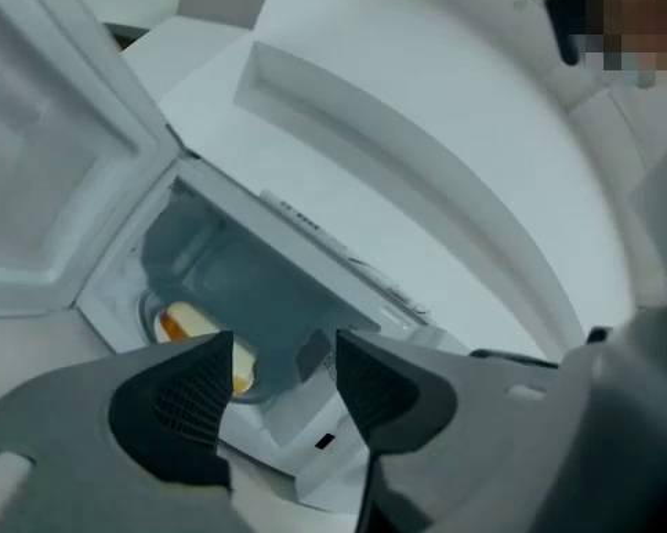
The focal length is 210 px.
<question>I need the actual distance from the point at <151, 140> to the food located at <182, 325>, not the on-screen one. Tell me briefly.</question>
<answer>Somewhere around 207 mm.</answer>
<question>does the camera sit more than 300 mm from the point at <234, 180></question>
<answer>no</answer>
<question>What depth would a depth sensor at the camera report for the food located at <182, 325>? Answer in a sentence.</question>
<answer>It's 207 mm away.</answer>
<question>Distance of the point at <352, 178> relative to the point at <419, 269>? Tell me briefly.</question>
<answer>About 344 mm apart.</answer>
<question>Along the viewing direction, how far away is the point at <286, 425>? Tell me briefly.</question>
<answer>214 mm, roughly.</answer>
